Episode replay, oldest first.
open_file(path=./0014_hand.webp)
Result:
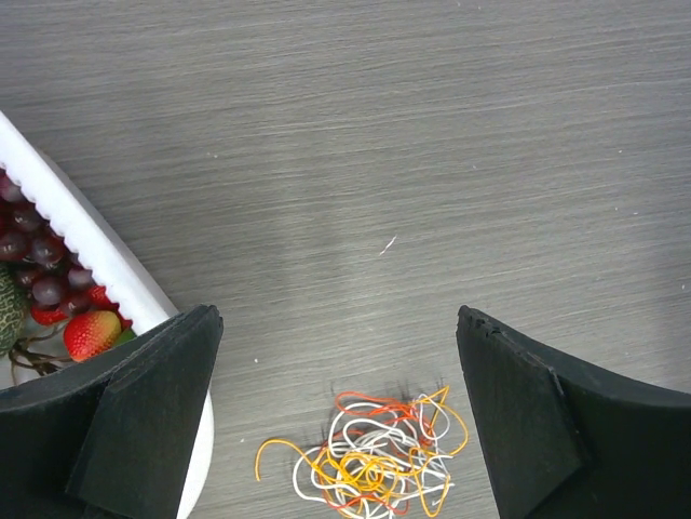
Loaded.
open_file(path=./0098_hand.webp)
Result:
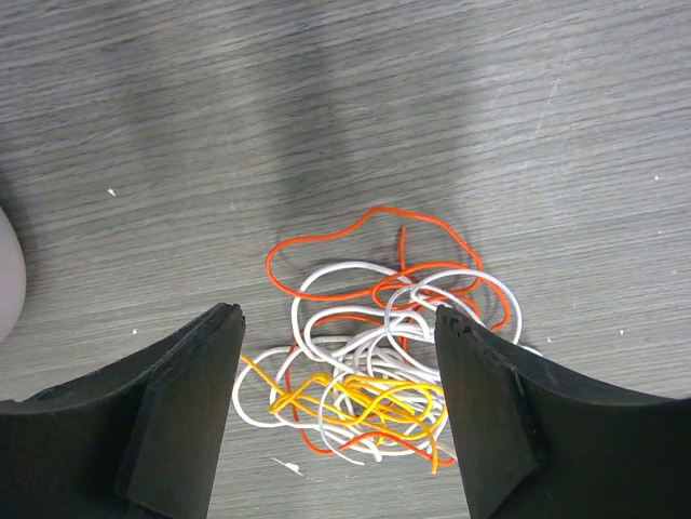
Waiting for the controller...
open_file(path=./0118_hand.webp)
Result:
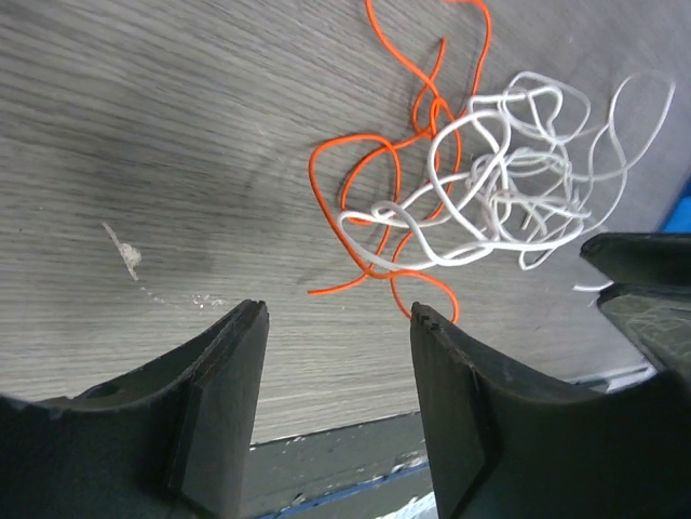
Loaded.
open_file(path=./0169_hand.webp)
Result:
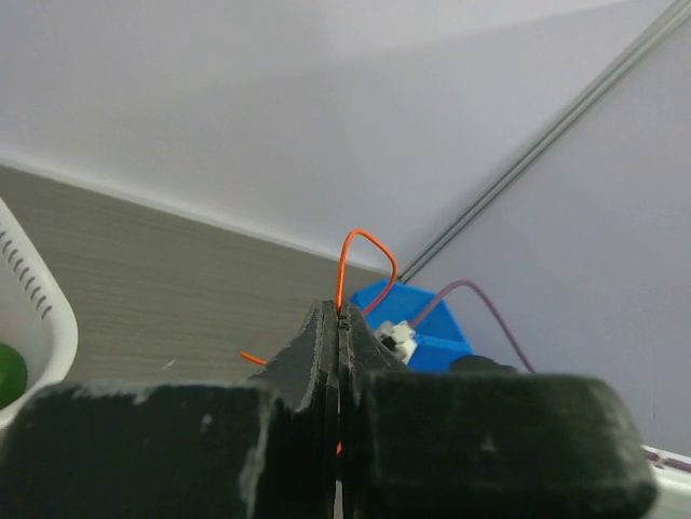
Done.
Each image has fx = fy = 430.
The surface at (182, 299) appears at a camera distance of 68 centimetres.
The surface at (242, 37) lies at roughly 65 centimetres from the camera.
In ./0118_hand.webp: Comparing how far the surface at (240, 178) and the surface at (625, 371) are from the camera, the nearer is the surface at (240, 178).
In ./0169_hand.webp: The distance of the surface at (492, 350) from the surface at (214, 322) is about 66 centimetres.
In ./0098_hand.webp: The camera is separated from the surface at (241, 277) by 19 centimetres.
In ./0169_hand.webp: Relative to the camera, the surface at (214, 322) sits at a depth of 69 centimetres.
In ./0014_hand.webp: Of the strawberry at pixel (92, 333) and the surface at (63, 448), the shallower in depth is the surface at (63, 448).
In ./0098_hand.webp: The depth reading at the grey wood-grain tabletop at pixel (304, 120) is 16 centimetres.
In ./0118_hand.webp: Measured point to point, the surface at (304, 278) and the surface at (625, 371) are 64 centimetres apart.
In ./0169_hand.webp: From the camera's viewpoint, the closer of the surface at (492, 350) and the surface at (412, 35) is the surface at (412, 35).
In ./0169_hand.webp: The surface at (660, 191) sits 83 centimetres from the camera.
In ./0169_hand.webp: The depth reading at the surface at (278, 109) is 76 centimetres.
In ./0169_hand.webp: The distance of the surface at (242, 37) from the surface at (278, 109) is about 14 centimetres.
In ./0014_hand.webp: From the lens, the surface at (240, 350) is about 38 centimetres away.
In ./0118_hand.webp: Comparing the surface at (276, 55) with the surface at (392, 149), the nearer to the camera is the surface at (276, 55).
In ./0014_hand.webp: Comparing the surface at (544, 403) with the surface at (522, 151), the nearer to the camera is the surface at (544, 403).
